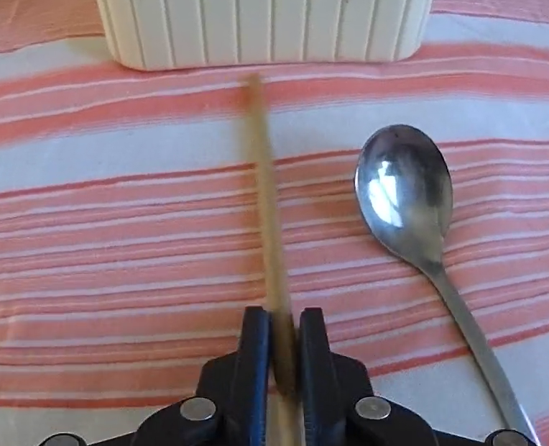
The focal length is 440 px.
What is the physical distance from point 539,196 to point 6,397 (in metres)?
0.203

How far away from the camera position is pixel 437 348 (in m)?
0.122

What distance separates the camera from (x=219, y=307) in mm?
129

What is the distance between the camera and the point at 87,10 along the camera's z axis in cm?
22.8

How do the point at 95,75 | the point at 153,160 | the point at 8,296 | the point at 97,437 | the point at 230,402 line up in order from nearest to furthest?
the point at 230,402, the point at 97,437, the point at 8,296, the point at 153,160, the point at 95,75

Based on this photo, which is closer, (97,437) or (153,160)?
(97,437)

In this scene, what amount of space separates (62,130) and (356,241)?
4.99 inches

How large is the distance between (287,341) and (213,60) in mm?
131

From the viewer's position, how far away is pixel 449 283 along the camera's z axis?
133 mm

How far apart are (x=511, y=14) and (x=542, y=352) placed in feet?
0.735

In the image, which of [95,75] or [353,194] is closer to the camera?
[353,194]

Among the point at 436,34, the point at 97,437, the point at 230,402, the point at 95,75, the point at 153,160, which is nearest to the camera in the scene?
the point at 230,402

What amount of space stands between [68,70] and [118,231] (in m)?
0.104

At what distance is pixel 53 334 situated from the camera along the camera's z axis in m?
0.122

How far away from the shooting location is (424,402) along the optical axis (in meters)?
0.113

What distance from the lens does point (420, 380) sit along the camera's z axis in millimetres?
116

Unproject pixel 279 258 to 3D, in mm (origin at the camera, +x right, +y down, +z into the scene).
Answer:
(2, 11, 138)

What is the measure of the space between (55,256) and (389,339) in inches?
4.34

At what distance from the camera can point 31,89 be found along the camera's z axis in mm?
186

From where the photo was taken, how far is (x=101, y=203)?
0.491ft

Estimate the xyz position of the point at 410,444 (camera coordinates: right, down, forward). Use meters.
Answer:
(0.024, 0.039, 0.069)

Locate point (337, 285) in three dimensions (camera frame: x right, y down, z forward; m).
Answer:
(0.019, 0.019, 0.134)

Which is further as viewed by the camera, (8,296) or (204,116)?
(204,116)
